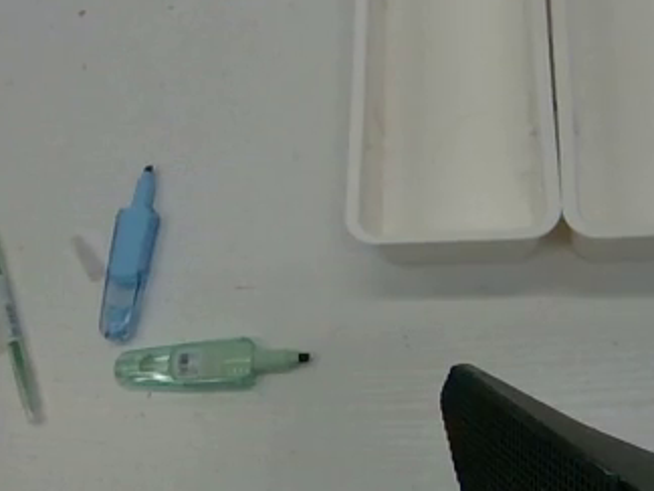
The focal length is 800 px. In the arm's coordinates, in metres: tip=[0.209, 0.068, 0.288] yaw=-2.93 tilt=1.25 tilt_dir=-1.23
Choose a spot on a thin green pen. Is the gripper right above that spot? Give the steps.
Thin green pen: pixel (21, 358)
Where the gripper would land: (407, 485)
Offset right in the image ~ -0.230 m
Offset up in the image ~ 0.082 m
Image right, in the arm's axes = (cos(yaw), sin(yaw)) = (cos(-2.93), sin(-2.93)) = (-0.978, -0.210)
Image up, in the arm's axes = (-sin(yaw), cos(yaw)) = (0.210, -0.978)
Move = offset right * image right + offset up * image up = -0.230 * (-0.978, -0.210) + 0.082 * (0.210, -0.978) = (0.242, -0.032) m
New position = tip + move = (0.209, 0.068) + (0.242, -0.032) = (0.451, 0.036) m
Length of the move = sqrt(0.242**2 + (-0.032)**2) = 0.244 m
Lined up (within 0.02 m)? 0.244 >= 0.02, so no
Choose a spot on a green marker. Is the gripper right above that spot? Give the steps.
Green marker: pixel (208, 366)
Where the gripper would land: (407, 485)
Offset right in the image ~ -0.101 m
Offset up in the image ~ 0.066 m
Image right, in the arm's axes = (cos(yaw), sin(yaw)) = (cos(-2.93), sin(-2.93)) = (-0.978, -0.210)
Image up, in the arm's axes = (-sin(yaw), cos(yaw)) = (0.210, -0.978)
Move = offset right * image right + offset up * image up = -0.101 * (-0.978, -0.210) + 0.066 * (0.210, -0.978) = (0.113, -0.043) m
New position = tip + move = (0.209, 0.068) + (0.113, -0.043) = (0.322, 0.025) m
Length of the move = sqrt(0.113**2 + (-0.043)**2) = 0.121 m
Lined up (within 0.02 m)? 0.121 >= 0.02, so no
